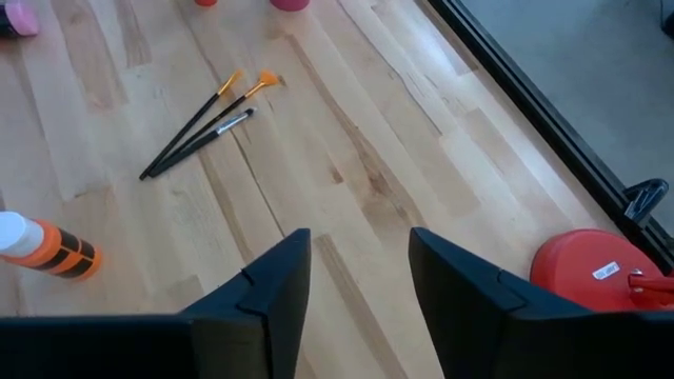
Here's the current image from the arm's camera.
In an image editor, if I drag the gripper horizontally until it overlaps the orange white-capped bottle at (40, 247), which direction, left or right, do I drag?
Answer: Left
Is more or less of the white cap at (22, 233) found on the photo's left half than on its right half?
Answer: More
